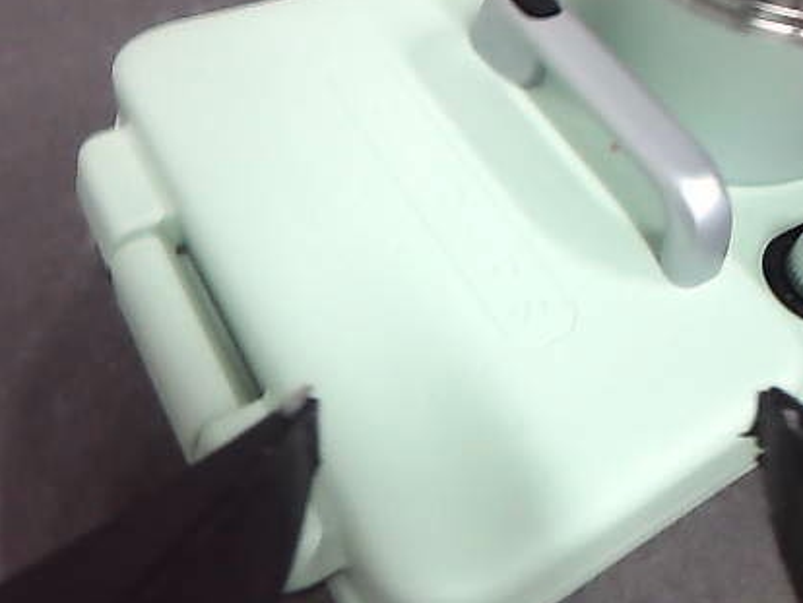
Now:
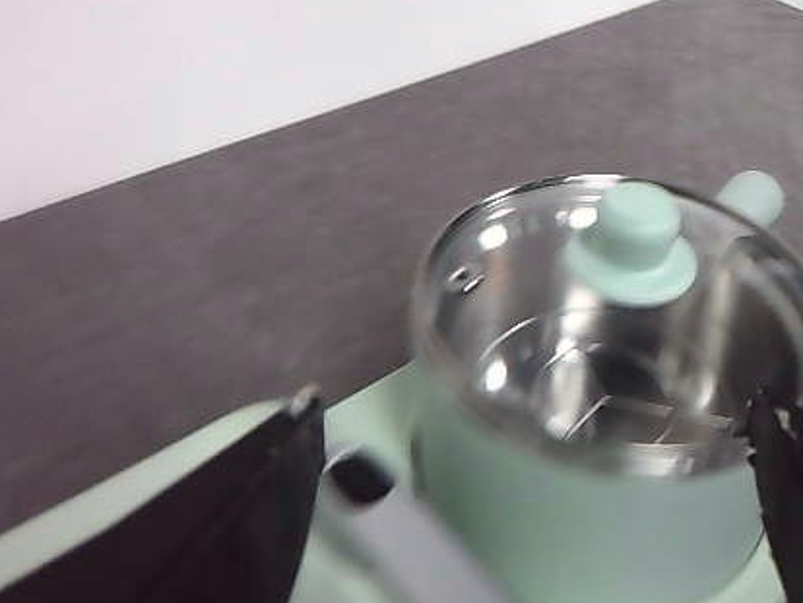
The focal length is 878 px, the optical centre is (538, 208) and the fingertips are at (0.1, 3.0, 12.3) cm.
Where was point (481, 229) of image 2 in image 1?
out of view
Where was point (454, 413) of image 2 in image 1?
out of view
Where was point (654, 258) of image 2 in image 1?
out of view
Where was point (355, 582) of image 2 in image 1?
[520, 92]
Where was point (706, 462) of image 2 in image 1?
out of view
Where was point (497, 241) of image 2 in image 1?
out of view
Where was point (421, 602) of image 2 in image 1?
[590, 92]
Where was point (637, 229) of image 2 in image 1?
out of view
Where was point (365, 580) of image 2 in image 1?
[528, 92]
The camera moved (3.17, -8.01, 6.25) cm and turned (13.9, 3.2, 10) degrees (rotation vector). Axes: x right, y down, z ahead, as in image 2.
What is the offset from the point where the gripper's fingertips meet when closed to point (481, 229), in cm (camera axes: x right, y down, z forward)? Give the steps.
Same point in image 1: out of view, so can't triangulate
Depth ≈ 37.2 cm
Right of the camera = (x - centre x) · depth / focal length = (481 - 538) · 37.2 / 878 = -2.4 cm
Down from the camera = (y - centre y) · depth / focal length = (229 - 208) · 37.2 / 878 = 0.9 cm
From the fingertips = (right, down, depth) - fingertips = (-2.4, 0.9, 37.2) - (0.1, 3.0, 12.3) = (-2.5, -2.1, 24.9) cm
Between the fingers? no
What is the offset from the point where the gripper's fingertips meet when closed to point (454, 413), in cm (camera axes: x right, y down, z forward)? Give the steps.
Same point in image 1: out of view, so can't triangulate
Depth ≈ 30.2 cm
Right of the camera = (x - centre x) · depth / focal length = (454 - 538) · 30.2 / 878 = -2.9 cm
Down from the camera = (y - centre y) · depth / focal length = (413 - 208) · 30.2 / 878 = 7.1 cm
From the fingertips = (right, down, depth) - fingertips = (-2.9, 7.1, 30.2) - (0.1, 3.0, 12.3) = (-3.0, 4.1, 17.9) cm
Between the fingers? no
